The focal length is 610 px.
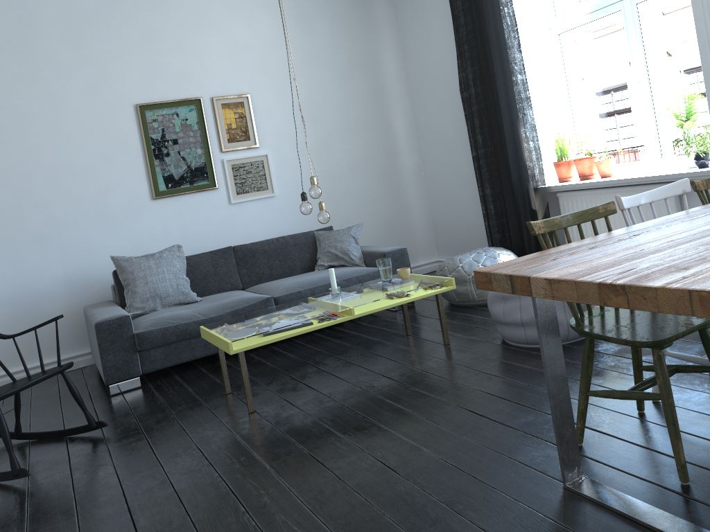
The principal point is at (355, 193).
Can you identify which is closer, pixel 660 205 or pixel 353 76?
pixel 660 205

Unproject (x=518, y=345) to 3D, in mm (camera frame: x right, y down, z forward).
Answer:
(922, 860, 3449)

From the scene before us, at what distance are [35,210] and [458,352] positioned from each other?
3402 mm

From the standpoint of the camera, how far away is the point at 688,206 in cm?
401

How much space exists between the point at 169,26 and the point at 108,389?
119 inches

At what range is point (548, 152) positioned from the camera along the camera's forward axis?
517 cm

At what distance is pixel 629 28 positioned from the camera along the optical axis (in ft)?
15.0

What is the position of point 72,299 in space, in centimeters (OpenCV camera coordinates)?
(-223, 84, 481)

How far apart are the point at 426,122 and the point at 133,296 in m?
3.30

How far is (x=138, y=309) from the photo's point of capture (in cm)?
438

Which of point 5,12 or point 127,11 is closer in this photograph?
point 5,12

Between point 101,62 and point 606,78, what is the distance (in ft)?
13.4

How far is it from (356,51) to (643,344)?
4766 mm

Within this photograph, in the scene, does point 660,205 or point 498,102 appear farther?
point 498,102

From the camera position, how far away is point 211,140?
541 cm

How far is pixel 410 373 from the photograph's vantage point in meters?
3.30

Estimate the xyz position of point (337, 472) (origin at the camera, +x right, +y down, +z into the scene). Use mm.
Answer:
(-67, 1053, 2305)

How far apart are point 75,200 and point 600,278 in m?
4.36

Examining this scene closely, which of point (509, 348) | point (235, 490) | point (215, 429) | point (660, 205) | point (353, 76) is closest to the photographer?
point (235, 490)

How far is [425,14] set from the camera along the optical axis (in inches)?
234

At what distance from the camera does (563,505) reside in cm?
184

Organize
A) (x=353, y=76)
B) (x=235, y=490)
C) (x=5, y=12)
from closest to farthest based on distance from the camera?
(x=235, y=490), (x=5, y=12), (x=353, y=76)

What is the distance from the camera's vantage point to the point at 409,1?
615 centimetres
